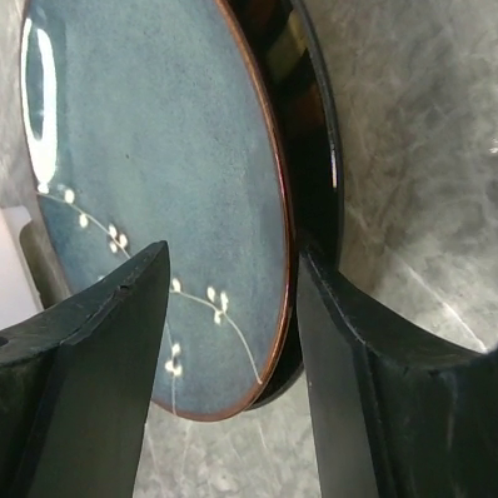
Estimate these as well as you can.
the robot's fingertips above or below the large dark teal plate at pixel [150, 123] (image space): below
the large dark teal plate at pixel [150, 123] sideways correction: 0.04 m left
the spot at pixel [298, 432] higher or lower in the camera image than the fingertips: lower
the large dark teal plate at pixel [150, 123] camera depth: 0.22 m
